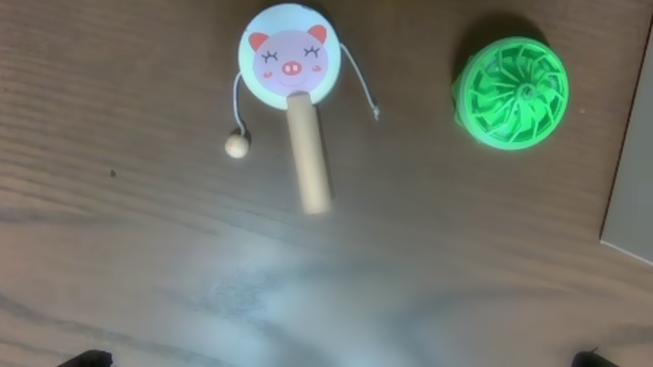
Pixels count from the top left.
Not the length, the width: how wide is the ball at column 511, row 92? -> about 52 mm
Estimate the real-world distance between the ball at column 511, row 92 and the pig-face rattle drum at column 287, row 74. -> about 105 mm
